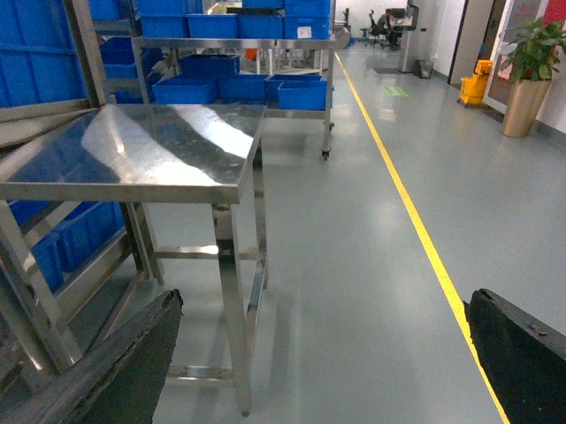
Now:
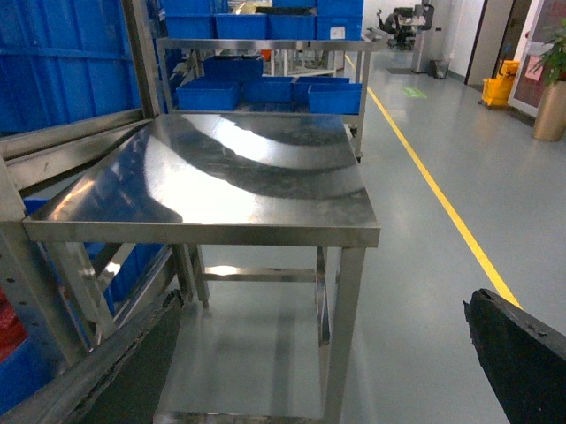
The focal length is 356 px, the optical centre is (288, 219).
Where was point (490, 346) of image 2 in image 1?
on the gripper
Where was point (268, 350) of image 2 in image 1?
[212, 321]
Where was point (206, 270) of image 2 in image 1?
[159, 249]
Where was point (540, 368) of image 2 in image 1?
on the gripper
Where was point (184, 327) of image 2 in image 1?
[139, 301]
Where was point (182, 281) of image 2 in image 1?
[137, 259]
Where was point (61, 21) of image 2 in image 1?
[0, 18]
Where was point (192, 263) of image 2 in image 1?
[145, 242]
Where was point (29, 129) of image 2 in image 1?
out of view
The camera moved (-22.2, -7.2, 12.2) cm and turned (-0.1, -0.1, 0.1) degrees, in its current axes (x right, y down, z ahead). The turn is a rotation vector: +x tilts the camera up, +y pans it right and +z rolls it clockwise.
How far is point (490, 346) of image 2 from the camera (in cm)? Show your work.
Match in image 1: it moves with the camera, so can't triangulate
Depth by eye ≈ 8.9 cm
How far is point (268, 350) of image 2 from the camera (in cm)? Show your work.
Match in image 1: (212, 321)
Lens distortion: small
With the camera's turn undone = (212, 321) rotated by (0.1, 0.1, -0.1) degrees = (213, 320)
Shift in x = 213 − 268 = -55 px
Pixels from centre = 213 − 288 = -75 px
Depth = (focal length × move right − pixels from centre × move ahead) ÷ shift = (356 × (-22.2) − (-75) × 12.2) ÷ (-55) = (-7903.2 − (-915)) ÷ (-55) = -6988.2 ÷ (-55) = 127.1 cm
